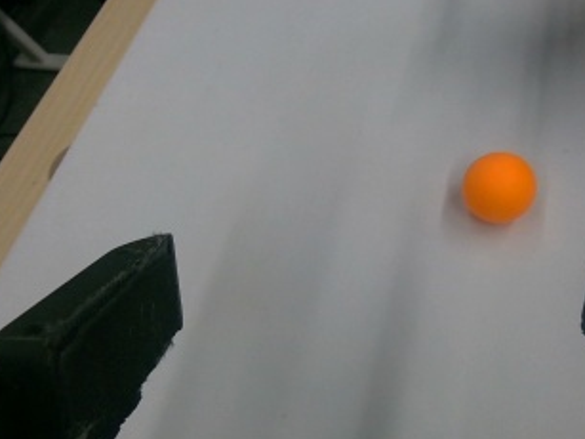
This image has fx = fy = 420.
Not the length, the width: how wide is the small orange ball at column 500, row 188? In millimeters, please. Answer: Close to 38 mm.
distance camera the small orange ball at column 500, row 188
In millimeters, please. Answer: I'd say 221 mm.
